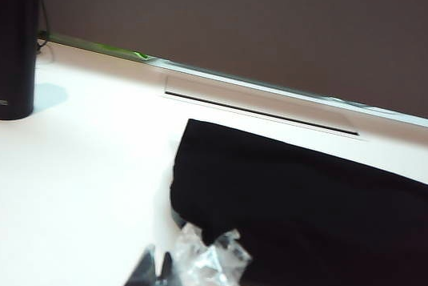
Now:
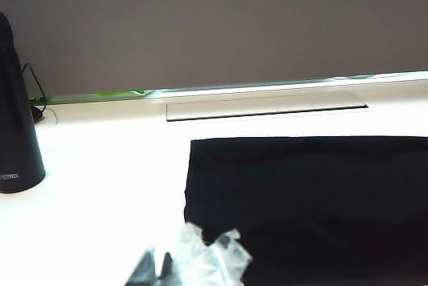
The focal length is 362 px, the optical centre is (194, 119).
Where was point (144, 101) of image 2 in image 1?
[145, 66]
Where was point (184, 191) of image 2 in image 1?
[173, 167]
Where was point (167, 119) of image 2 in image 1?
[165, 91]
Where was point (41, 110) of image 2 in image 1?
[40, 44]
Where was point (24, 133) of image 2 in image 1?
[24, 62]
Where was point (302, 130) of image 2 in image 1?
[293, 139]
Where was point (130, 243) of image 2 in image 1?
[109, 202]
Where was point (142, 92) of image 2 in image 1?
[144, 56]
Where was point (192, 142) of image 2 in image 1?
[190, 120]
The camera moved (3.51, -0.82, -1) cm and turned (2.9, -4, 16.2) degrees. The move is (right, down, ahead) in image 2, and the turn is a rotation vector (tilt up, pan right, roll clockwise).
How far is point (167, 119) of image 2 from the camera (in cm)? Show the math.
Same point in image 1: (165, 91)
Lens distortion: small
Without the rotation = (165, 91) rotated by (-2.9, 4, -16.2) degrees = (186, 115)
Shift in x = 186 - 167 = 19 px
Pixels from centre = 186 - 194 = -8 px
Depth = (focal length · move right - pixels from centre · move ahead) / shift = (362 · 3.51 - (-8) · (-1)) / 19 = (1270.62 - 8) / 19 = 1262.62 / 19 = 66.5 cm
